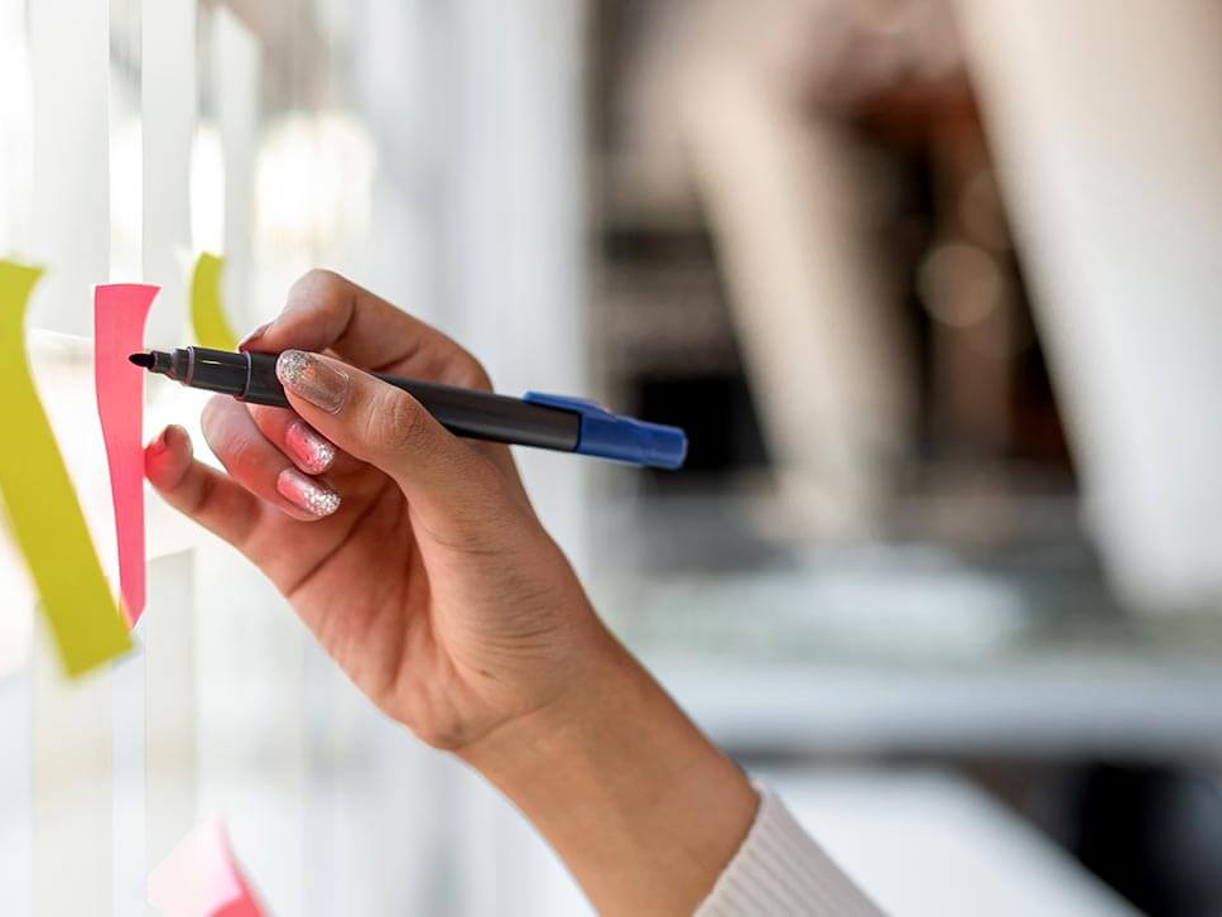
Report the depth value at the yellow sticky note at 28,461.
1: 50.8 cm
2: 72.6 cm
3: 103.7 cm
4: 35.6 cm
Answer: 4
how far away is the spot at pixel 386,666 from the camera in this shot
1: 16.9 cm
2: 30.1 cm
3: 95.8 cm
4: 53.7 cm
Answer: 4
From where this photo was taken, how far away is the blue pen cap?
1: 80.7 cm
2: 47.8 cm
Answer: 2
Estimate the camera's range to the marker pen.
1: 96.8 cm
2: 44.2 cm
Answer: 2
